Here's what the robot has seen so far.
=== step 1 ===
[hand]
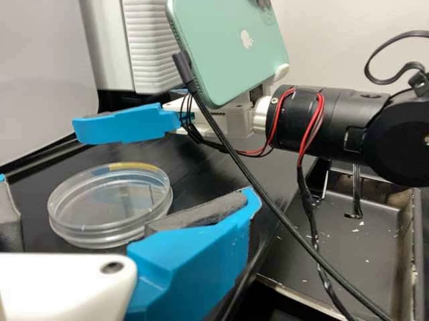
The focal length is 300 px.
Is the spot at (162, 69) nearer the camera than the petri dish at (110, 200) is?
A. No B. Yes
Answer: A. No
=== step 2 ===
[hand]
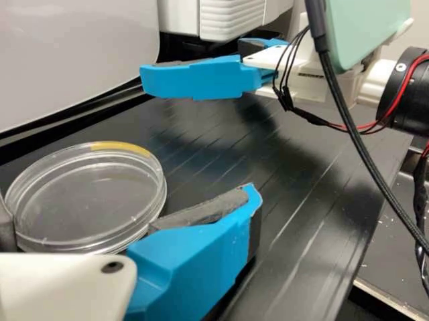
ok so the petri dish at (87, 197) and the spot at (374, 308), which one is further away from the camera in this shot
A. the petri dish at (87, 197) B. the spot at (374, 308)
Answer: B. the spot at (374, 308)
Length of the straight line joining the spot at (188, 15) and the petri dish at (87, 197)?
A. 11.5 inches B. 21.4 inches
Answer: A. 11.5 inches
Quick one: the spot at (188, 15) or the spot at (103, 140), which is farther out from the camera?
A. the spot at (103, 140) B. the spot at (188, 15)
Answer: B. the spot at (188, 15)
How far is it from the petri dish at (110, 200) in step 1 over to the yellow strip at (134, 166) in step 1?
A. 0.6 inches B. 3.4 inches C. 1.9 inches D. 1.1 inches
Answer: C. 1.9 inches
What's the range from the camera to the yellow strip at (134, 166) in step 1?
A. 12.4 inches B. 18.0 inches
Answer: A. 12.4 inches
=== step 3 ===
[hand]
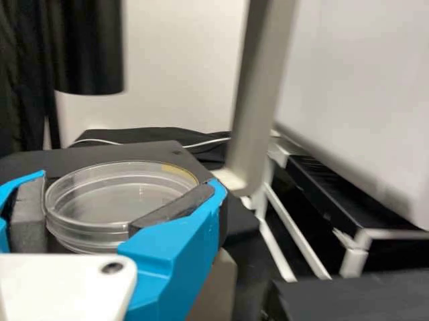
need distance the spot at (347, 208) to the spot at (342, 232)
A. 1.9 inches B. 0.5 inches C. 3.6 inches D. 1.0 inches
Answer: D. 1.0 inches
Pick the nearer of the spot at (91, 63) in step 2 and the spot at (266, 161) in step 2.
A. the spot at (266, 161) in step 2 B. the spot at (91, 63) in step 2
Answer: A. the spot at (266, 161) in step 2
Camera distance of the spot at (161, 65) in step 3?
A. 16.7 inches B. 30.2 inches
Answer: B. 30.2 inches
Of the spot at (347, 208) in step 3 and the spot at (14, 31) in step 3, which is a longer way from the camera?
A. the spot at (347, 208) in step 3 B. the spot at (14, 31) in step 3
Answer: B. the spot at (14, 31) in step 3
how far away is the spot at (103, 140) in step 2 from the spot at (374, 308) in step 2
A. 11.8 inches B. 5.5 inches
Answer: A. 11.8 inches
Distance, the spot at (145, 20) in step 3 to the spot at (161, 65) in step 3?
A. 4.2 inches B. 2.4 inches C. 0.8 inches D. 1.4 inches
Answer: A. 4.2 inches
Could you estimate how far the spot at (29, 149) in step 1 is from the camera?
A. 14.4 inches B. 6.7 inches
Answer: A. 14.4 inches
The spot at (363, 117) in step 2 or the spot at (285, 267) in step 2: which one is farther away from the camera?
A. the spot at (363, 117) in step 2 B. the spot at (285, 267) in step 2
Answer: A. the spot at (363, 117) in step 2
